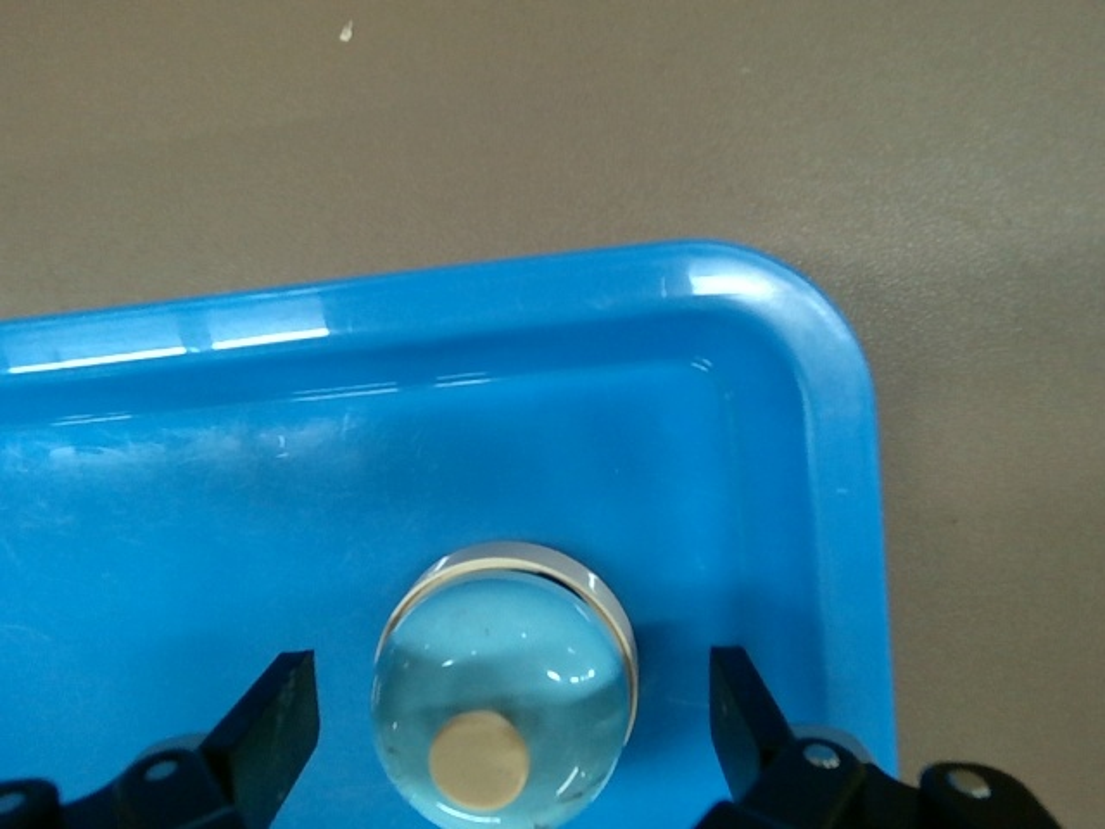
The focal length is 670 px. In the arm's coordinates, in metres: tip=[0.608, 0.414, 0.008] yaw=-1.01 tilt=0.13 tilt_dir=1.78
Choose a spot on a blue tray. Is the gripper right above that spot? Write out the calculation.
Blue tray: pixel (518, 294)
Going straight down, the gripper lands at: (512, 660)
Error right in the picture ~ 0.008 m
Error up in the picture ~ 0.086 m
Picture right, in the arm's axes = (cos(yaw), sin(yaw)) = (cos(-1.01), sin(-1.01)) = (0.532, -0.847)
Picture up, in the arm's axes = (-sin(yaw), cos(yaw)) = (0.847, 0.532)
Move = error right * picture right + error up * picture up = 0.008 * (0.532, -0.847) + 0.086 * (0.847, 0.532) = (0.077, 0.039) m
Goal = tip + move = (0.608, 0.414) + (0.077, 0.039) = (0.685, 0.453) m
Length of the move = sqrt(0.077**2 + 0.039**2) = 0.086 m
Lined up (within 0.02 m)? 0.086 >= 0.02, so no
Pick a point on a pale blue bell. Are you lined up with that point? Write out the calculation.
Pale blue bell: pixel (505, 688)
Going straight down, the gripper lands at: (512, 660)
Error right in the picture ~ 0.004 m
Error up in the picture ~ 0.007 m (measured parallel to the ground, though from here the point appears below the landing spot)
Picture right, in the arm's axes = (cos(yaw), sin(yaw)) = (cos(-1.01), sin(-1.01)) = (0.532, -0.847)
Picture up, in the arm's axes = (-sin(yaw), cos(yaw)) = (0.847, 0.532)
Move = error right * picture right + error up * picture up = 0.004 * (0.532, -0.847) + 0.007 * (0.847, 0.532) = (0.008, 0.000) m
Goal = tip + move = (0.608, 0.414) + (0.008, 0.000) = (0.616, 0.414) m
Length of the move = sqrt(0.008**2 + 0.000**2) = 0.008 m
Lined up (within 0.02 m)? 0.008 < 0.02, so yes
